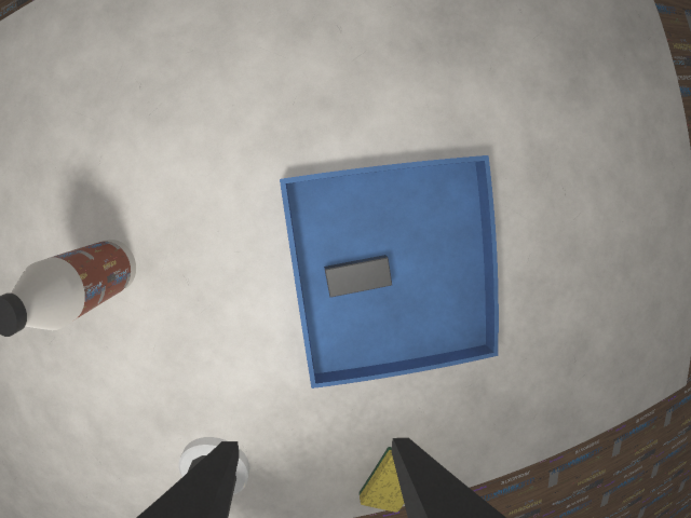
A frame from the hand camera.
To face the tray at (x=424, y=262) head-on, the arm should shift in its camera frame up.
The straight-line distance between the gripper tips and the bottle is 255 mm.
Seen from the wrist camera, the block at (x=357, y=275) is offset from the fingertips by 46 mm right.
The distance separating the sponge at (x=382, y=486) from the fingertips is 403 mm.
The gripper's remaining advance to be level with the block at (x=357, y=275) is 284 mm.
In the plane at right angles to the fingers, the tool must move to align with the surface at (x=438, y=51) by 137 mm right and 248 mm up.
Moving straight along its axis, the tool tip reaches the level of the tray after 300 mm.
The distance from the fingertips to the surface at (x=443, y=45) is 414 mm.
